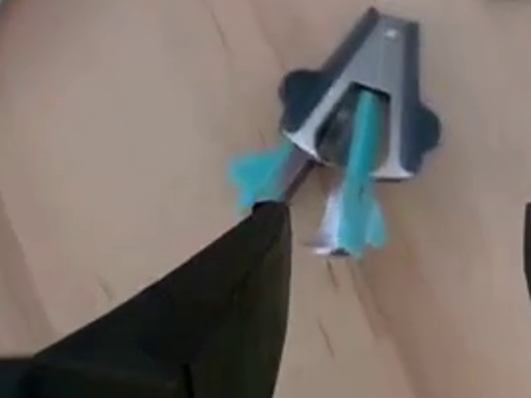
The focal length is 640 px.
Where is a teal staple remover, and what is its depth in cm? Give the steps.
Location: (359, 127)
Endpoints: (282, 88), (419, 167)
Apparent span = √((419 - 282)² + (167 - 88)²) = 158 px
Real span ≈ 4.9 cm
Depth = focal length × real span / apparent span = 640 × 4.9 / 158 = 19.8 cm
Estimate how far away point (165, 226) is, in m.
0.228
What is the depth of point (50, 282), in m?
0.230
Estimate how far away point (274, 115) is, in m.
0.226
